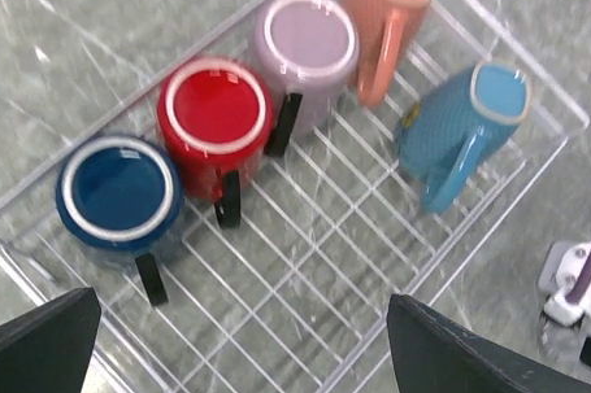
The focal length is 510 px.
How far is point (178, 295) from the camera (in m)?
0.454
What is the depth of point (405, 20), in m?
0.391
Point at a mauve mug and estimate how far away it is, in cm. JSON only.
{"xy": [305, 44], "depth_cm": 37.9}
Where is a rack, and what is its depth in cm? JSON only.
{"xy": [265, 343], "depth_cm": 45.8}
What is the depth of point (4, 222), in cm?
44.3
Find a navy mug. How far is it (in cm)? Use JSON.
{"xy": [117, 187], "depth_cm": 33.6}
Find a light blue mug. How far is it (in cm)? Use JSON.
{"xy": [461, 122], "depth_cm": 38.6}
